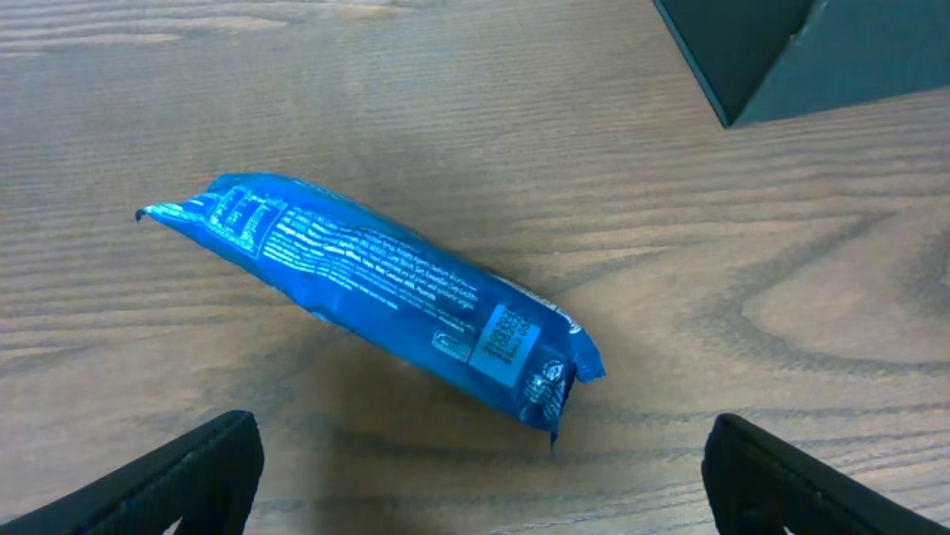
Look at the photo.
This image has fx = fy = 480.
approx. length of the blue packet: 15.5 cm.
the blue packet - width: 4.3 cm.
